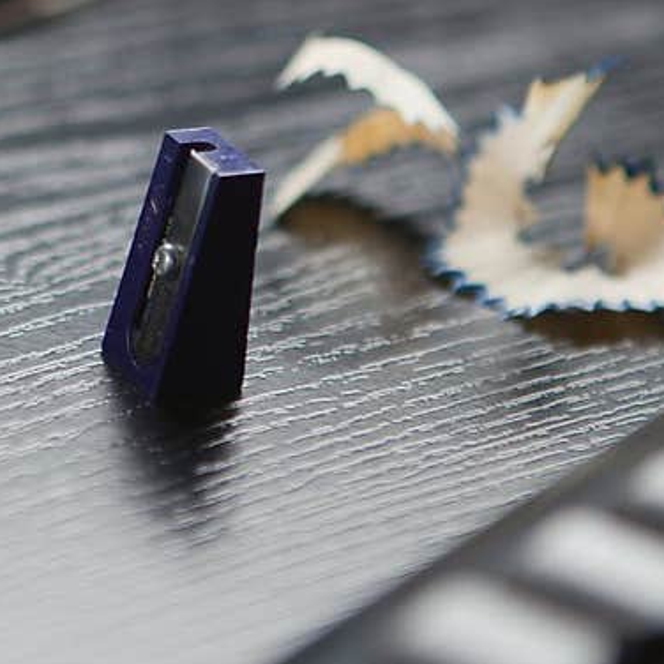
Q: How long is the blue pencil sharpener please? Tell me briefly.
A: 29 mm, roughly.
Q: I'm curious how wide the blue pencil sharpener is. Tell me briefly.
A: Best guess: 13 mm.
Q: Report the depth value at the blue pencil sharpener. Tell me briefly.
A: The depth is 399 mm.
